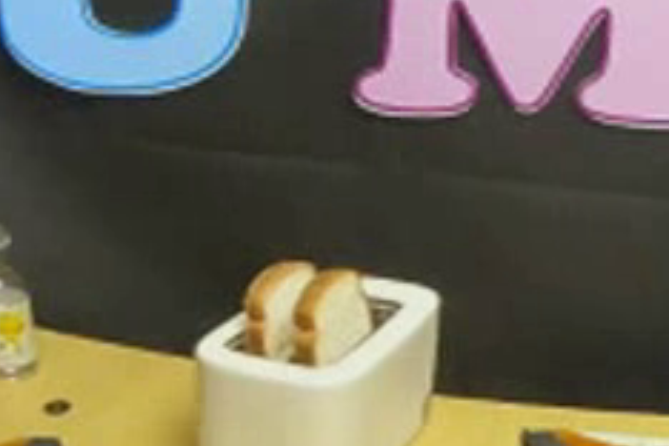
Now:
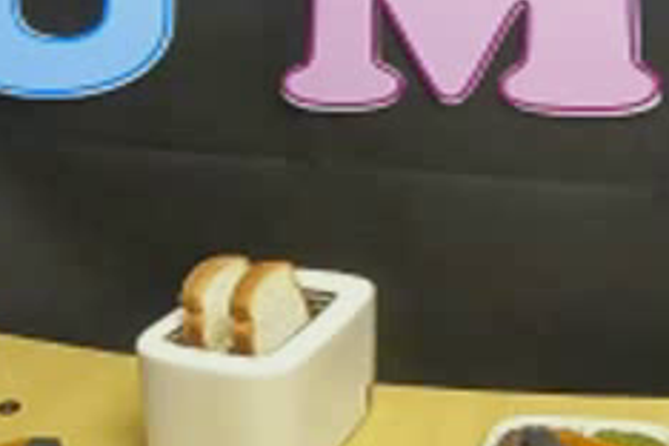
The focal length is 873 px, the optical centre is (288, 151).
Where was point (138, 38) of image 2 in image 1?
[209, 36]
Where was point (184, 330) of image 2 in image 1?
[245, 336]
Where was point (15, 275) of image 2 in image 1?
[76, 275]
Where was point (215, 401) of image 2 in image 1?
[272, 410]
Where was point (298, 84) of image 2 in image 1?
[372, 88]
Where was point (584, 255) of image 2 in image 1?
[655, 273]
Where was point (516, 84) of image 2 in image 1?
[593, 94]
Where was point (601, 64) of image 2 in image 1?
out of view
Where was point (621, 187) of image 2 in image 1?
out of view
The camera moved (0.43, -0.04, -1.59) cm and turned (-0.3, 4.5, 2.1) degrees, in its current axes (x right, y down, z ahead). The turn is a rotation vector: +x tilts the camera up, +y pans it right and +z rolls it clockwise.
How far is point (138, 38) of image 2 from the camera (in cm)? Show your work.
Match in image 1: (209, 36)
Lens distortion: too large to triangulate
Depth ≈ 80.5 cm
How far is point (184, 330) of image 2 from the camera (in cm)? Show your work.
Match in image 1: (245, 336)
Lens distortion: too large to triangulate
Depth ≈ 60.1 cm
